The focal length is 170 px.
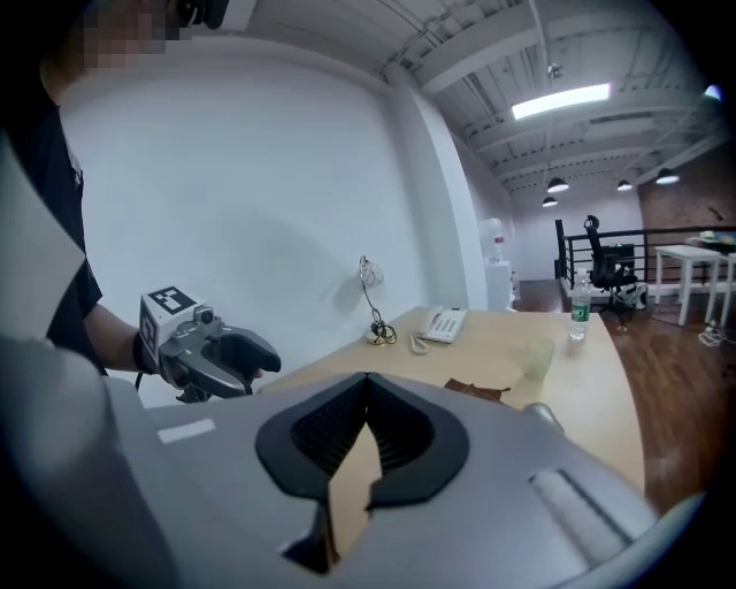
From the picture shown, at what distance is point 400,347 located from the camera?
2.280 ft

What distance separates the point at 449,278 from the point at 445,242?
28.1cm

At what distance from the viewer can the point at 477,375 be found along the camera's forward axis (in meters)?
0.416

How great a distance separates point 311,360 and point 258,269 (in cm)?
44.3

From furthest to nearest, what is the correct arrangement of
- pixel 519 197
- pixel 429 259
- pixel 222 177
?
pixel 519 197
pixel 429 259
pixel 222 177

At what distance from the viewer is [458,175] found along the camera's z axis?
1.230 m

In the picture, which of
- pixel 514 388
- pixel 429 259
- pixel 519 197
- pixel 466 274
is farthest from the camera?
pixel 519 197

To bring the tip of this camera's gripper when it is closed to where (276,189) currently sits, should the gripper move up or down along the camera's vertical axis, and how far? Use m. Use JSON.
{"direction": "up", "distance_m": 0.483}

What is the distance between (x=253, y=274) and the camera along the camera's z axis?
23.08 inches

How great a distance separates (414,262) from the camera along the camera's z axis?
1.190m

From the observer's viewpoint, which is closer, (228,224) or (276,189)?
(228,224)

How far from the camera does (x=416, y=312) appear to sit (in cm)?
107.2

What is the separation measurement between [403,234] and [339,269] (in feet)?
1.799

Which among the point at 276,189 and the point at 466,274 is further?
the point at 466,274

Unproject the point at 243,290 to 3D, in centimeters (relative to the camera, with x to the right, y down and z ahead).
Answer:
(-47.0, 0.4, 56.1)

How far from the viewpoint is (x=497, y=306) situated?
5.224 ft

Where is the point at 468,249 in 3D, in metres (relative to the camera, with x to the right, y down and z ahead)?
(0.770, -0.314, 1.226)

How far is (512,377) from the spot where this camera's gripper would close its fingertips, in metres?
0.496

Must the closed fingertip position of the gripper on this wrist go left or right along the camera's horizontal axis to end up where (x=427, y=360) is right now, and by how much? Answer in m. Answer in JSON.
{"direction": "right", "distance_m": 0.207}

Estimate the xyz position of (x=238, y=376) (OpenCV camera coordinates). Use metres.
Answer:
(-0.131, 0.087, 0.138)

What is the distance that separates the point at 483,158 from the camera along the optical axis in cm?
292.0

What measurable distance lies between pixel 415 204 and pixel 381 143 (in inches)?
20.54

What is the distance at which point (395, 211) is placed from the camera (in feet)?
3.552

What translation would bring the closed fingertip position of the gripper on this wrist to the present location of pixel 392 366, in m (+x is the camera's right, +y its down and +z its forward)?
(0.088, 0.220, 0.474)

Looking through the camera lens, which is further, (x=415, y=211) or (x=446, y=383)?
(x=415, y=211)

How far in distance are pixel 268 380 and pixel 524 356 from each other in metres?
0.915

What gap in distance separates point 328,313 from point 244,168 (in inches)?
29.00
